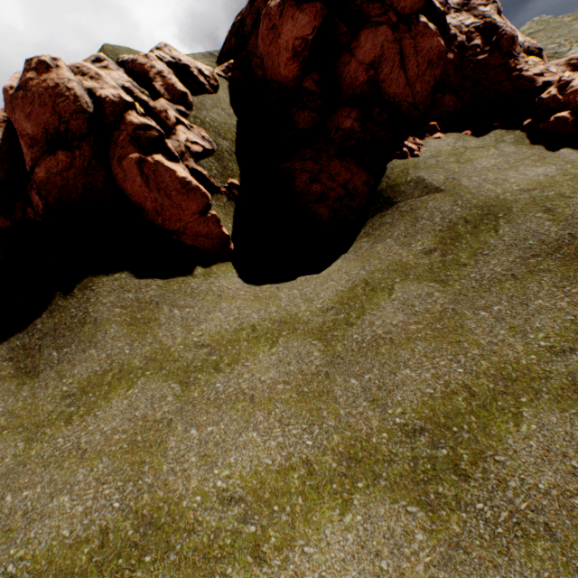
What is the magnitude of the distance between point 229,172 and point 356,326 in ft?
23.8

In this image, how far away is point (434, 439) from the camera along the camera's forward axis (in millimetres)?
4652

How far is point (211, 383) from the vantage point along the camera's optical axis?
5.93m

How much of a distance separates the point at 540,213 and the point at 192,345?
28.5 ft

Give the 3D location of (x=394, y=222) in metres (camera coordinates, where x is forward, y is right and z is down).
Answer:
(8.62, 3.14, -1.98)

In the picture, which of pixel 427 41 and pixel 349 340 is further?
pixel 427 41

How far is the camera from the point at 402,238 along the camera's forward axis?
796 cm

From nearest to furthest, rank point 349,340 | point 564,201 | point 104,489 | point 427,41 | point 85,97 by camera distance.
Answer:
point 104,489 → point 349,340 → point 564,201 → point 85,97 → point 427,41

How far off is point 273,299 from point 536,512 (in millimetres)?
6086

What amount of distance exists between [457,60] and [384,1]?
3.63m

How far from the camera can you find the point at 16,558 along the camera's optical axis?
13.7 ft

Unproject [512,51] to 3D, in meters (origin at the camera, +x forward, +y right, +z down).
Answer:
(10.45, 8.08, -8.61)

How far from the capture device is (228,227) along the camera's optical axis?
9602 mm

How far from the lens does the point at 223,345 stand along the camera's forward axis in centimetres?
664

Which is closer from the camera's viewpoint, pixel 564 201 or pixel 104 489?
pixel 104 489

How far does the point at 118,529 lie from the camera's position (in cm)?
422

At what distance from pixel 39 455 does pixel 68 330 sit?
3.06 m

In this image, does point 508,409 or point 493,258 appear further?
point 493,258

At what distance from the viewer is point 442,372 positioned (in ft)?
17.4

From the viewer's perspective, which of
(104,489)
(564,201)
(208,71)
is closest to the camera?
(104,489)

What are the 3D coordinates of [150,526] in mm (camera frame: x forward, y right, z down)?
(4195, -2012, 3441)

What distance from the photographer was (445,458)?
176 inches

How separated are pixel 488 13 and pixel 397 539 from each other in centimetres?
1677
